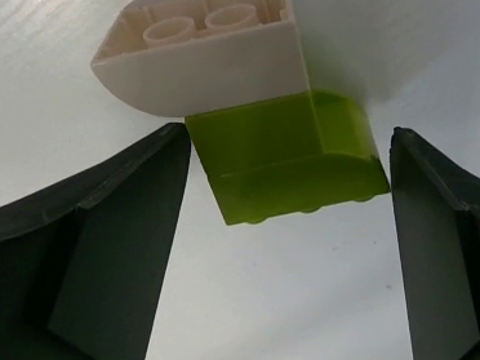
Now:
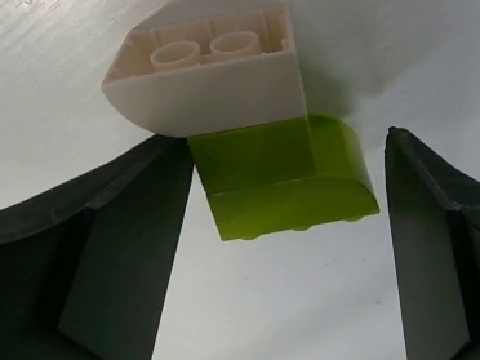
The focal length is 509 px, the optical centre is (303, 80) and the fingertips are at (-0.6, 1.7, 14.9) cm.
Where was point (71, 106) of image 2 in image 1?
[65, 88]
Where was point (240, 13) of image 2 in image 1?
out of view
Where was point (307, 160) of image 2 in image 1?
[312, 138]
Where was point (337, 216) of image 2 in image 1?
[346, 196]
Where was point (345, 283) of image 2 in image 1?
[354, 267]
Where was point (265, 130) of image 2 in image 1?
[265, 107]
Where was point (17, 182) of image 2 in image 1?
[12, 172]
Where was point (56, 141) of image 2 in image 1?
[50, 126]
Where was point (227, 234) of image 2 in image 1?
[232, 218]
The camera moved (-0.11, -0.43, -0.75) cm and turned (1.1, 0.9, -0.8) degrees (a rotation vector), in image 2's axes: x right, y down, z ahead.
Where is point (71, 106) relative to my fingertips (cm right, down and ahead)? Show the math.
In image 1: (65, 88)
Lens distortion: small
Without the rotation = (65, 88) rotated by (-1.1, -0.9, 0.8) degrees = (55, 94)
Shift in x = 55 − 71 = -16 px
Pixels from centre = 55 − 303 = -248 px
Depth = (focal length × move right − pixels from centre × move ahead) ÷ shift = (509 × (-0.11) − (-248) × (-0.75)) ÷ (-16) = (-55.99 − 186) ÷ (-16) = -241.99 ÷ (-16) = 15.1 cm
Right of the camera = (x − centre x) × depth ÷ focal length = (71 − 303) × 15.1 ÷ 509 = -6.9 cm
Down from the camera = (y − centre y) × depth ÷ focal length = (106 − 80) × 15.1 ÷ 509 = 0.8 cm
From the fingertips = (right, down, depth) − fingertips = (-6.9, 0.8, 15.1) − (-0.6, 1.7, 14.9) = (-6.3, -0.9, 0.2) cm
Between the fingers? no
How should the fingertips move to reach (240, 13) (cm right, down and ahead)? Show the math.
In image 1: out of view, so can't triangulate
Depth by eye ≈ 14.5 cm
Right of the camera = (x − centre x) × depth ÷ focal length = (240 − 303) × 14.5 ÷ 509 = -1.8 cm
Down from the camera = (y − centre y) × depth ÷ focal length = (13 − 80) × 14.5 ÷ 509 = -1.9 cm
From the fingertips = (right, down, depth) − fingertips = (-1.8, -1.9, 14.5) − (-0.6, 1.7, 14.9) = (-1.2, -3.6, -0.4) cm
Between the fingers? no
